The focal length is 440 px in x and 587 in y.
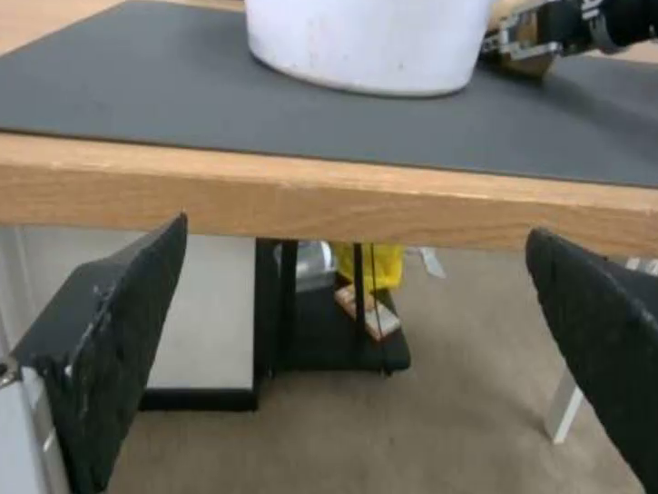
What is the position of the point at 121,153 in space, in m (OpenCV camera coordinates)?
(-0.103, -0.035, 0.217)

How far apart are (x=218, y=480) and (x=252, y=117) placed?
2.900 ft

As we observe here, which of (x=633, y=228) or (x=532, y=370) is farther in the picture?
(x=532, y=370)

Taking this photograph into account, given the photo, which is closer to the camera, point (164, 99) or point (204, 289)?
point (164, 99)

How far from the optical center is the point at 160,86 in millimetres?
288

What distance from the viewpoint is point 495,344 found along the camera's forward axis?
1.451 m

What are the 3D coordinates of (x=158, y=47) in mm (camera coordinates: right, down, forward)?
(-143, -125, 365)

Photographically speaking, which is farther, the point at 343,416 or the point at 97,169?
the point at 343,416

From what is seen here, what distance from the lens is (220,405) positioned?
1.129 meters

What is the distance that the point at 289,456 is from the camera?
106.1 centimetres

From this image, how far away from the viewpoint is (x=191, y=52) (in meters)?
0.368

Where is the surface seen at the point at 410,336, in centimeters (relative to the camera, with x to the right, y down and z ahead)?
(26.2, 21.5, 142.9)

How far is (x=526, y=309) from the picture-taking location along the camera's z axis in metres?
1.624

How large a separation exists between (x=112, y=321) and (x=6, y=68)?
271mm

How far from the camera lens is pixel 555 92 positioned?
0.417 meters

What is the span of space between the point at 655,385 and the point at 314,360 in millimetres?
1169

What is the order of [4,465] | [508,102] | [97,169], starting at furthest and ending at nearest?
[508,102]
[97,169]
[4,465]

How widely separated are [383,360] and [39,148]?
1.113m

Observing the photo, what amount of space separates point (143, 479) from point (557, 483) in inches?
38.76

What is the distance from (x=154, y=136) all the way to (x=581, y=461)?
126.9 centimetres

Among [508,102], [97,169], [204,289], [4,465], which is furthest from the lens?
[204,289]

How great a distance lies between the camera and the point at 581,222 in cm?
24.3

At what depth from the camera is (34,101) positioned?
0.804ft
